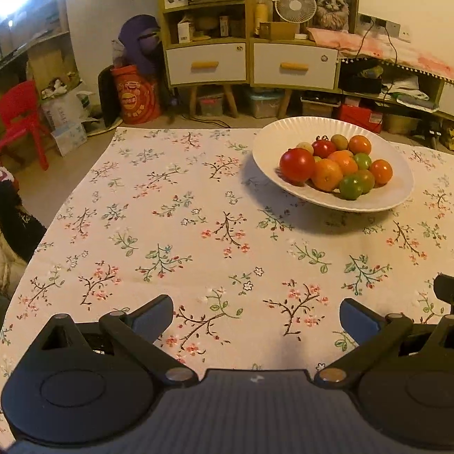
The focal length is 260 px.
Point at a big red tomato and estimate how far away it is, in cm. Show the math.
Position in the image: (297, 165)
Opposite edges: (284, 153), (309, 178)
Size in the image = √((309 - 284)² + (178 - 153)²) = 35 px
Physical size ≈ 3.7 cm
Distance = focal length · physical size / size in the image = 260 · 3.7 / 35 = 27.5 cm
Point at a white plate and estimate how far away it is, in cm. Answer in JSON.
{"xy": [397, 195], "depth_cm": 26.2}
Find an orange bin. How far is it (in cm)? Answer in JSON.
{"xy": [135, 94], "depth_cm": 106.4}
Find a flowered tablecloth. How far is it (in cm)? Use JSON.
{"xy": [194, 223], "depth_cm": 27.7}
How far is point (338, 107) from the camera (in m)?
1.068
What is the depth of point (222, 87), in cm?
106.2
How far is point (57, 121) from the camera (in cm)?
103.9
